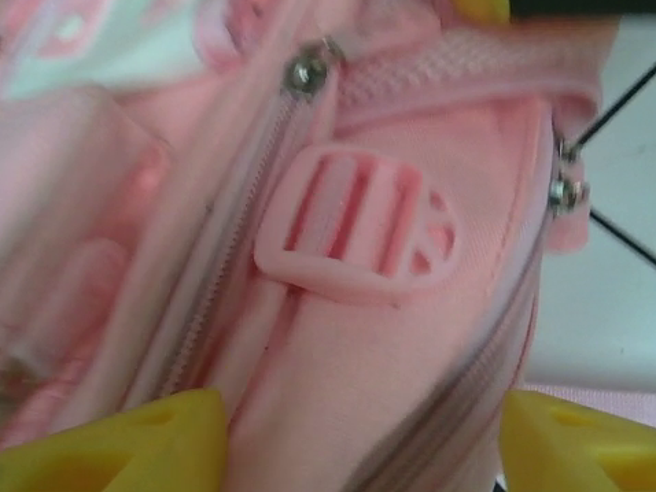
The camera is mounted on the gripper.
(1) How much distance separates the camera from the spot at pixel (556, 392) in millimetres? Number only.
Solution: 190
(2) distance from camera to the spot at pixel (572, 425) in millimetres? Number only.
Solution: 77
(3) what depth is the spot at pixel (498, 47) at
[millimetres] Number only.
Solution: 123
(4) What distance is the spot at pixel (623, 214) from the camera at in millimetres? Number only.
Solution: 204
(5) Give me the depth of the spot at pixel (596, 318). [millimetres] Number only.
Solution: 195
